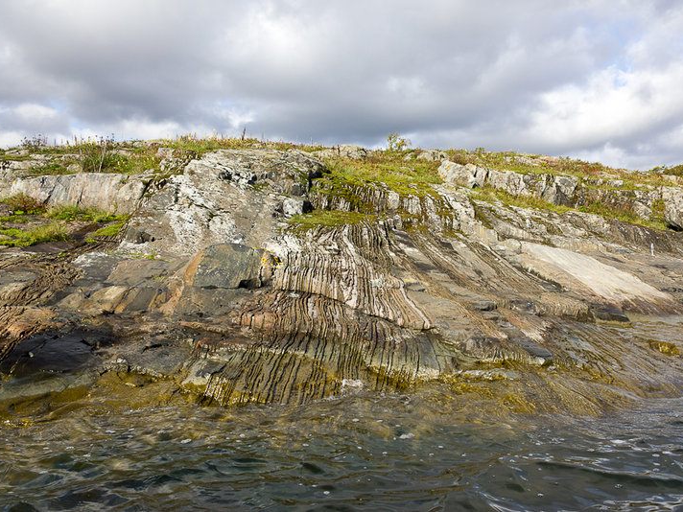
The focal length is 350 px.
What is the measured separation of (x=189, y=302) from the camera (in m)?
9.15

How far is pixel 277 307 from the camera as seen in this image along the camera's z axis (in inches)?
357

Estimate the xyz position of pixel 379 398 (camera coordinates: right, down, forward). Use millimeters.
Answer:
(743, 2746, 6695)

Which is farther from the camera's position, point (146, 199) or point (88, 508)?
point (146, 199)

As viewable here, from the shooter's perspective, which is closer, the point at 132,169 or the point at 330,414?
the point at 330,414

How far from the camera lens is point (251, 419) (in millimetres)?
5869

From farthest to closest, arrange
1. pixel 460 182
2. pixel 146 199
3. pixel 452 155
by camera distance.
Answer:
pixel 452 155 → pixel 460 182 → pixel 146 199

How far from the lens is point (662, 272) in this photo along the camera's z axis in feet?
52.4

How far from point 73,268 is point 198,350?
20.3ft

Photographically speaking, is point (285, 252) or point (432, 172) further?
point (432, 172)

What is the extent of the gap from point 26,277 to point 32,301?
141 cm

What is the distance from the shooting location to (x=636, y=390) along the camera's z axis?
23.3 feet

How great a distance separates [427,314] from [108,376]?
7.26 metres

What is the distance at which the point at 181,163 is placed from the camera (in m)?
16.8

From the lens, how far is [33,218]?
1505 cm

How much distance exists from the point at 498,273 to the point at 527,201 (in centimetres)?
1396

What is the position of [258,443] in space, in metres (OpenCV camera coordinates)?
(-1.19, 2.73, 5.13)

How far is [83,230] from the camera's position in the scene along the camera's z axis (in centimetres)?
1445

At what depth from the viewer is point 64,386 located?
6349mm

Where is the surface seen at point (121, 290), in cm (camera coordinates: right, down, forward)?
(-578, 92, 949)

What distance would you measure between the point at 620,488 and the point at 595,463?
1.88 ft

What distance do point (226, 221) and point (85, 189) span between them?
764cm

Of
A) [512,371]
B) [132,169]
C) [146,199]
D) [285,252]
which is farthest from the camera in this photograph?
[132,169]
